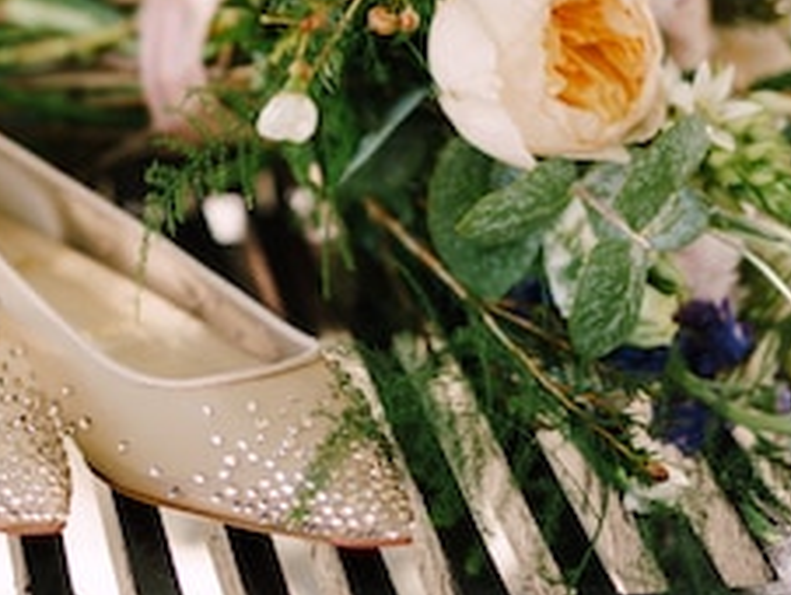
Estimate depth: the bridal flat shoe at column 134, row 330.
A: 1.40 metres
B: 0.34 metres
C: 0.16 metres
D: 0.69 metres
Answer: A
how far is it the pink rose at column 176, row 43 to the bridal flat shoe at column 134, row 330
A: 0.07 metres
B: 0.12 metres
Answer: B
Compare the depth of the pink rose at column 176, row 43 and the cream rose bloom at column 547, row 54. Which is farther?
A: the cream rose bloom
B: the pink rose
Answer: B
